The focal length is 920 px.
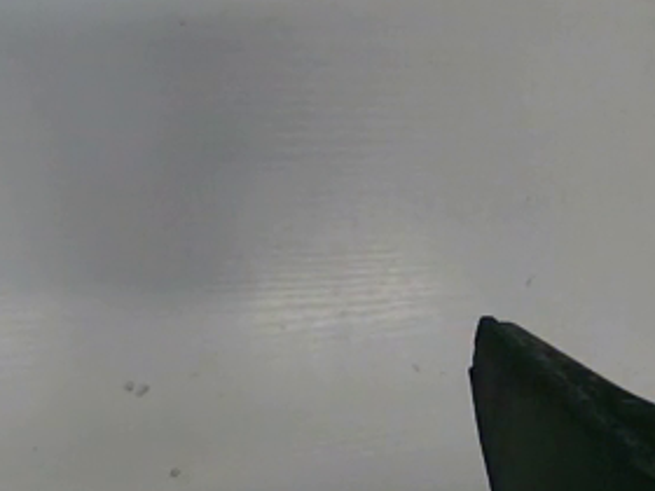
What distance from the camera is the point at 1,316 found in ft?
0.994

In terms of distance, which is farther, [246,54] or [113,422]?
[113,422]

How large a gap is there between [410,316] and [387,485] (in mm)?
77

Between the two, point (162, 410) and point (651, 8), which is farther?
point (651, 8)

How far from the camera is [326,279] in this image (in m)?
0.347

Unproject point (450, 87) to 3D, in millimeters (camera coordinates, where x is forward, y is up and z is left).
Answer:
(341, 58, -44)

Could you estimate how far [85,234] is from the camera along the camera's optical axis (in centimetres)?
30.5

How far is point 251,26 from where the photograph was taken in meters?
0.304

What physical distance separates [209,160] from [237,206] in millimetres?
20

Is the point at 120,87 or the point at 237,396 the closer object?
the point at 120,87

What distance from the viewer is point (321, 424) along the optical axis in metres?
0.368

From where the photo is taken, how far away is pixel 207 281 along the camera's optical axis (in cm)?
32.8

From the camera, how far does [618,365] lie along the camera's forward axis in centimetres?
41.9

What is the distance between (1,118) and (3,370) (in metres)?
0.088

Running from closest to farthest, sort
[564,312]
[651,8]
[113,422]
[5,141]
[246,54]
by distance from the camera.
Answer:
[5,141] < [246,54] < [113,422] < [651,8] < [564,312]

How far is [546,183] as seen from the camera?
1.216ft

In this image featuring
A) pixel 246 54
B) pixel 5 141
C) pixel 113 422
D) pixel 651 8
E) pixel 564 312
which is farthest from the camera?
pixel 564 312

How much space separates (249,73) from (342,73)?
0.113 feet

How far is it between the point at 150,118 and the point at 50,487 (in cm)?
14.1

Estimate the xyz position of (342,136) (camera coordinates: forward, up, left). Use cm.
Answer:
(33.0, 3.9, -0.5)

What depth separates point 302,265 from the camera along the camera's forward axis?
1.118ft

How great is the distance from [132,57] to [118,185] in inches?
1.70

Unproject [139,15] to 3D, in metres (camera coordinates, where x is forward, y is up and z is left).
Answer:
(0.289, 0.074, 0.060)
